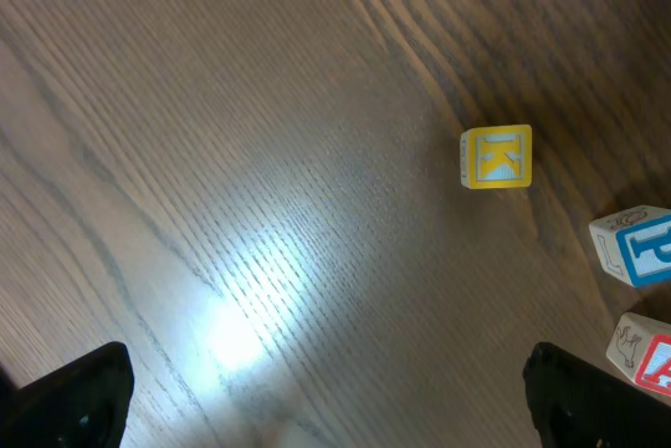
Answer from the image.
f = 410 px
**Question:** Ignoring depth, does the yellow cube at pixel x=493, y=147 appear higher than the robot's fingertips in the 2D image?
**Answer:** yes

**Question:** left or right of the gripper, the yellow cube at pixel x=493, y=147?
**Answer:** right

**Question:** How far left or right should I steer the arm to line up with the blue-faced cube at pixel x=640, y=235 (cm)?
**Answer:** right by 15.2

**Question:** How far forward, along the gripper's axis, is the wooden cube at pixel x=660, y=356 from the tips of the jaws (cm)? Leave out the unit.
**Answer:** 7.9

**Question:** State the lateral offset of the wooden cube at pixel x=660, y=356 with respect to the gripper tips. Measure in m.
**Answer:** right by 0.167

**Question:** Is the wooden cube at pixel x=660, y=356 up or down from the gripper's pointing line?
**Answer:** down

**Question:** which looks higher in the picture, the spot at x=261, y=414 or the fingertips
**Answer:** the fingertips

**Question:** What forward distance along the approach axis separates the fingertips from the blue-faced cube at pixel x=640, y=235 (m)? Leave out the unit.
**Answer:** 0.099

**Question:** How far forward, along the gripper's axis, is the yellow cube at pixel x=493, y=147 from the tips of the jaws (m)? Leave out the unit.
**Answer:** 0.125

